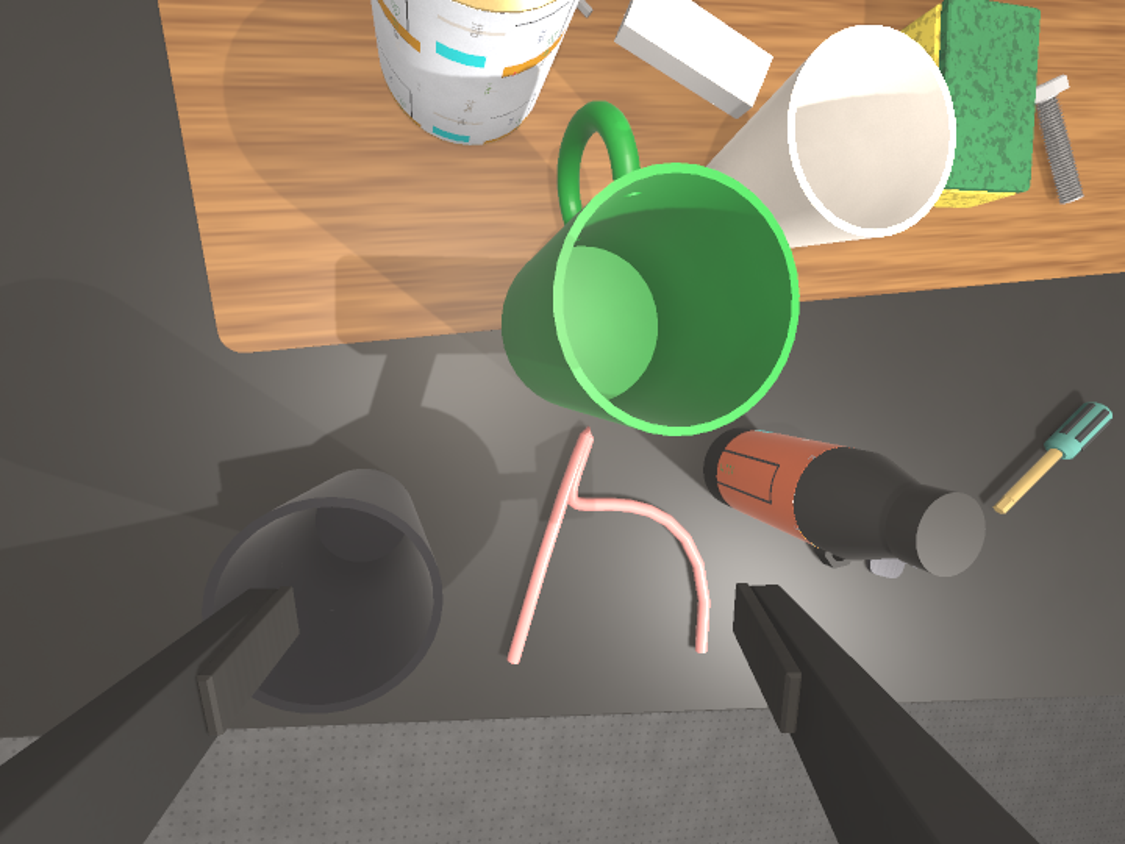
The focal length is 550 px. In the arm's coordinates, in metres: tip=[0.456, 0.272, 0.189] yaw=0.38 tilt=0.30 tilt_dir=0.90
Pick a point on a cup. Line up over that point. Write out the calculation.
Cup: at (339, 590)
Going straight down, the gripper lands at: (454, 450)
Gap right in the image ~ -0.053 m
Gap up in the image ~ -0.054 m
Image right, in the arm's axes = (cos(yaw), sin(yaw)) = (cos(0.38), sin(0.38)) = (0.929, 0.371)
Image up, in the arm's axes = (-sin(yaw), cos(yaw)) = (-0.371, 0.929)
Move = gap right * image right + gap up * image up = -0.053 * (0.929, 0.371) + (-0.054) * (-0.371, 0.929) = (-0.029, -0.070) m
Target = tip + move = (0.456, 0.272) + (-0.029, -0.070) = (0.427, 0.202) m
Distance to move = sqrt((-0.029)**2 + (-0.070)**2) = 0.076 m
Already lined up (within 0.02 m)? 0.076 >= 0.02, so no
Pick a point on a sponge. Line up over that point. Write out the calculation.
Sponge: at (985, 92)
Going straight down, the gripper lands at: (454, 450)
Gap right in the image ~ 0.278 m
Gap up in the image ~ 0.180 m
Image right, in the arm's axes = (cos(yaw), sin(yaw)) = (cos(0.38), sin(0.38)) = (0.929, 0.371)
Image up, in the arm's axes = (-sin(yaw), cos(yaw)) = (-0.371, 0.929)
Move = gap right * image right + gap up * image up = 0.278 * (0.929, 0.371) + 0.180 * (-0.371, 0.929) = (0.191, 0.270) m
Target = tip + move = (0.456, 0.272) + (0.191, 0.270) = (0.647, 0.542) m
Distance to move = sqrt(0.191**2 + 0.270**2) = 0.331 m
Already lined up (within 0.02 m)? 0.331 >= 0.02, so no
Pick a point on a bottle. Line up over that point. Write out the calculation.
Bottle: at (844, 500)
Going straight down, the gripper lands at: (454, 450)
Gap right in the image ~ 0.144 m
Gap up in the image ~ -0.012 m
Image right, in the arm's axes = (cos(yaw), sin(yaw)) = (cos(0.38), sin(0.38)) = (0.929, 0.371)
Image up, in the arm's axes = (-sin(yaw), cos(yaw)) = (-0.371, 0.929)
Move = gap right * image right + gap up * image up = 0.144 * (0.929, 0.371) + (-0.012) * (-0.371, 0.929) = (0.138, 0.042) m
Target = tip + move = (0.456, 0.272) + (0.138, 0.042) = (0.594, 0.314) m
Distance to move = sqrt(0.138**2 + 0.042**2) = 0.144 m
Already lined up (within 0.02 m)? 0.144 >= 0.02, so no
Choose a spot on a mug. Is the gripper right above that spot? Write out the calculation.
Mug: at (653, 293)
Going straight down, the gripper lands at: (454, 450)
Gap right in the image ~ 0.103 m
Gap up in the image ~ 0.078 m
Image right, in the arm's axes = (cos(yaw), sin(yaw)) = (cos(0.38), sin(0.38)) = (0.929, 0.371)
Image up, in the arm's axes = (-sin(yaw), cos(yaw)) = (-0.371, 0.929)
Move = gap right * image right + gap up * image up = 0.103 * (0.929, 0.371) + 0.078 * (-0.371, 0.929) = (0.067, 0.111) m
Target = tip + move = (0.456, 0.272) + (0.067, 0.111) = (0.523, 0.383) m
Distance to move = sqrt(0.067**2 + 0.111**2) = 0.130 m
Lined up (within 0.02 m)? 0.130 >= 0.02, so no
